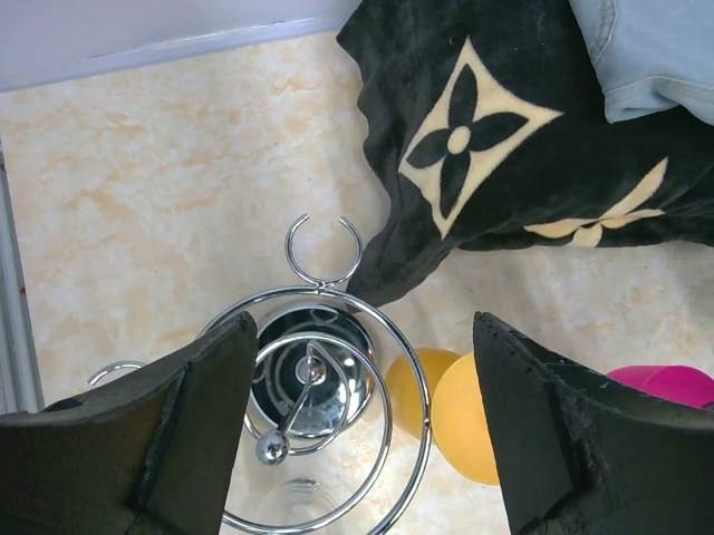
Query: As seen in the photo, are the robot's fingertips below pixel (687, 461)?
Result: no
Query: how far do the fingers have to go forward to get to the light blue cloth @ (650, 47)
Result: 0.250 m
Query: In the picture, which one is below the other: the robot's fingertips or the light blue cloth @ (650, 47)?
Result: the robot's fingertips
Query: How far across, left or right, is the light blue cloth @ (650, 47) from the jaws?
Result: right 0.209 m
